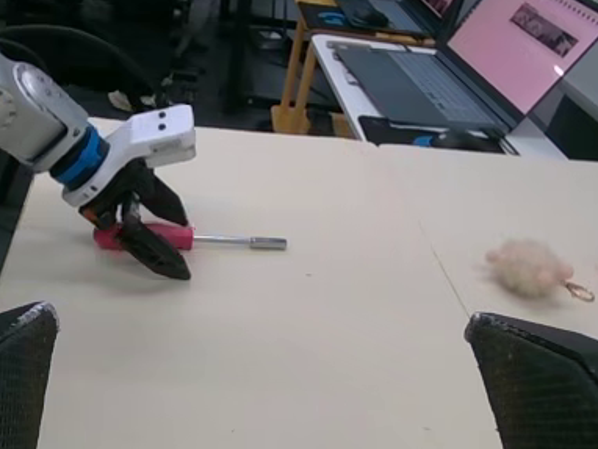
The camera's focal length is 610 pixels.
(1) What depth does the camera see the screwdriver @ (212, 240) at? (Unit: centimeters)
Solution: 56.2 centimeters
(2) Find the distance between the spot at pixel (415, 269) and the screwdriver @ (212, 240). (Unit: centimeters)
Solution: 19.3 centimeters
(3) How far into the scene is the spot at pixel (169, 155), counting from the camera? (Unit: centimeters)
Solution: 50.4 centimeters
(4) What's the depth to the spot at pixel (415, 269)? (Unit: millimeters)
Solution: 591 millimeters
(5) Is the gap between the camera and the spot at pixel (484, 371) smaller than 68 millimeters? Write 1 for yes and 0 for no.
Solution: 0
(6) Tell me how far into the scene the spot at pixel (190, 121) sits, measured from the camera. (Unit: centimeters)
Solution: 50.4 centimeters
